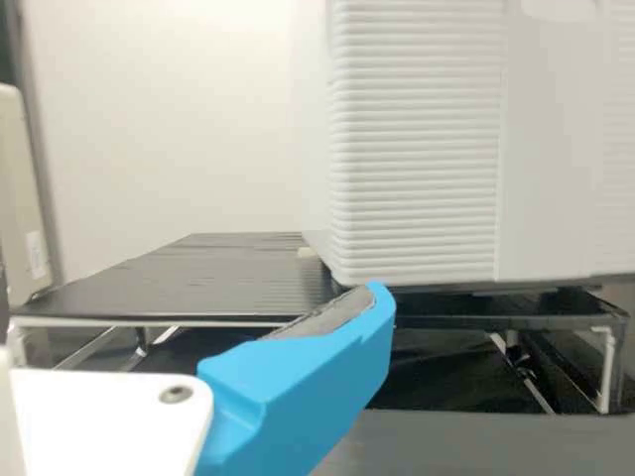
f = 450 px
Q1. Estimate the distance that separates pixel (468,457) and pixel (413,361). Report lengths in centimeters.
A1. Looks like 48.5 centimeters.

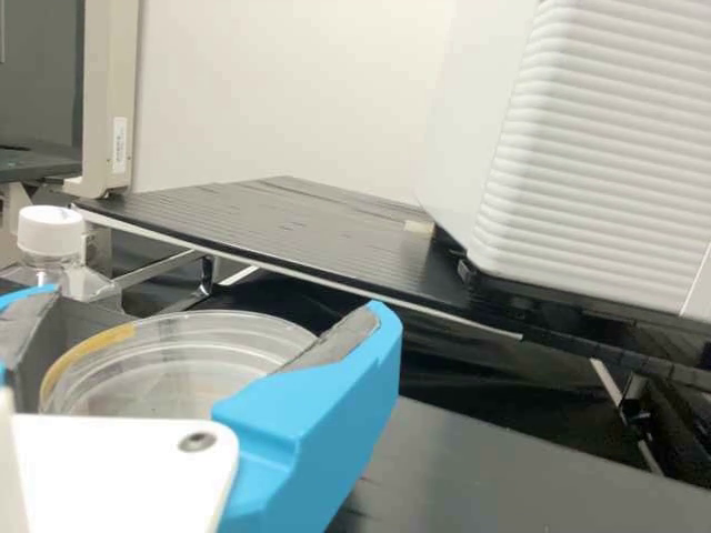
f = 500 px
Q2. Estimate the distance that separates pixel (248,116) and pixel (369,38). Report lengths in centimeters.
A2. Looks like 26.1 centimeters.

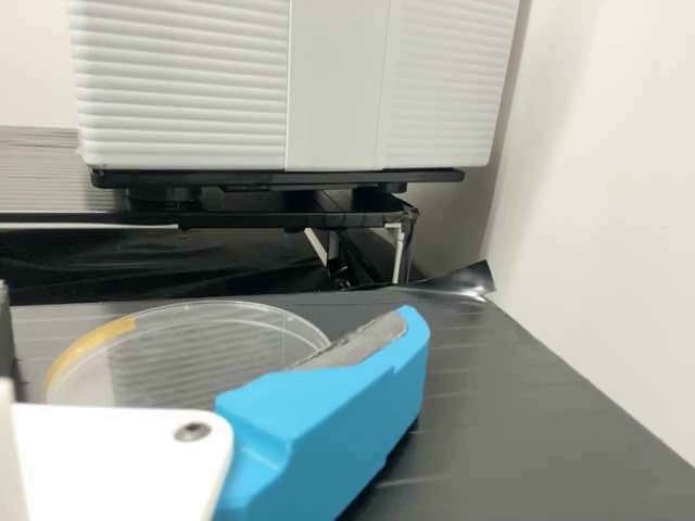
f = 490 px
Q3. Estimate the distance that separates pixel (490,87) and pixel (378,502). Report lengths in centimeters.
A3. Looks like 35.2 centimeters.

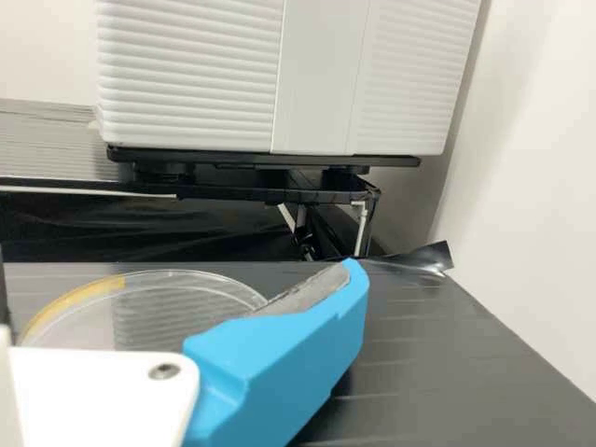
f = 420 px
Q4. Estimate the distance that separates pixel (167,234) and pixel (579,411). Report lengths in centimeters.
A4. Looks like 62.2 centimeters.

